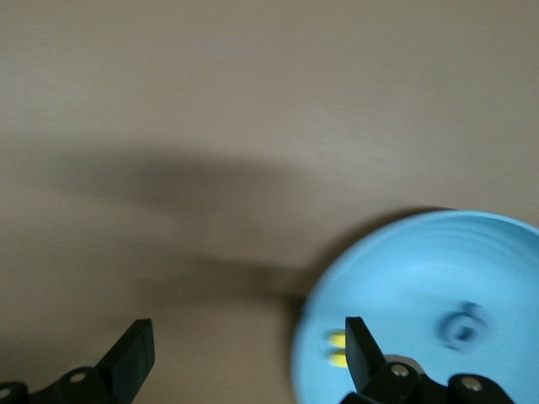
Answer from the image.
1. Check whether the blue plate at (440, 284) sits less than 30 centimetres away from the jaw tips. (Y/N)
Y
